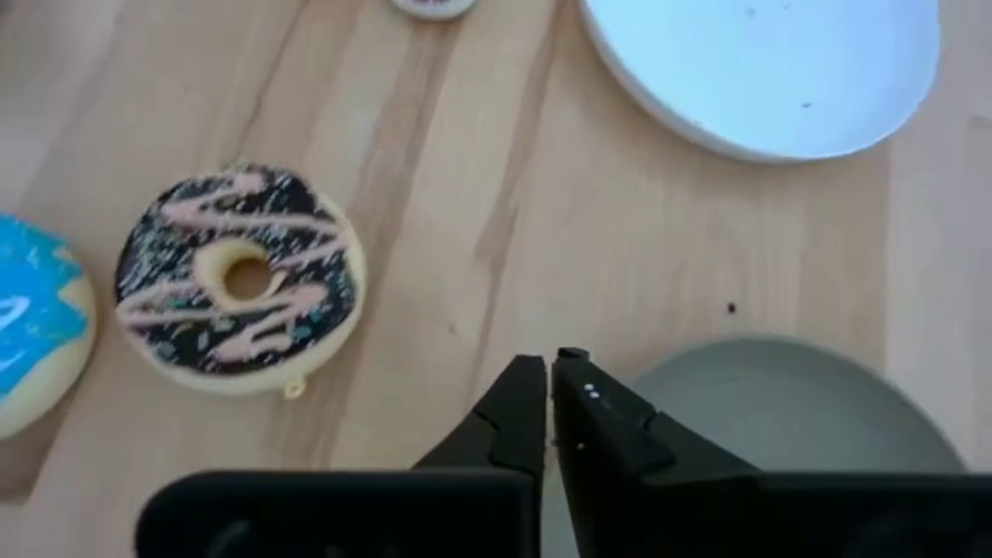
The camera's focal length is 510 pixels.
Input: How far the fingers are from the white plate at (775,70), in mm?
Output: about 235 mm
Input: What distance along the pointing axis separates the jaws from the brown sprinkled donut, in mm?
Output: about 74 mm
Input: Tell me whether the brown sprinkled donut is left or right of the end effector.
Output: left
